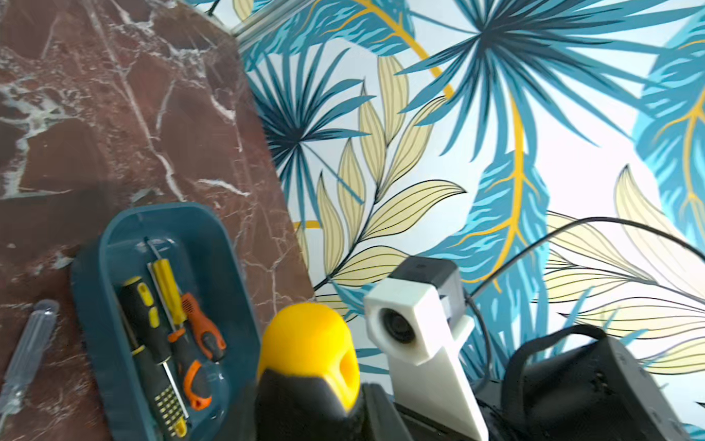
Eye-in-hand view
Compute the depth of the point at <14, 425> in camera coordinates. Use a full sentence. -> The point at <14, 425> has a depth from the camera of 222 mm.
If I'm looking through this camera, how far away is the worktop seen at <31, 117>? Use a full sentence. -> The camera's distance to the worktop seen at <31, 117> comes out to 282 mm.
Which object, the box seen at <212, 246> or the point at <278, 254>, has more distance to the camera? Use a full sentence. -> From the camera's viewpoint, the farther of the box seen at <212, 246> and the point at <278, 254> is the point at <278, 254>.
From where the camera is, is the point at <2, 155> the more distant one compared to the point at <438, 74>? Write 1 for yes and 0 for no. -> 0
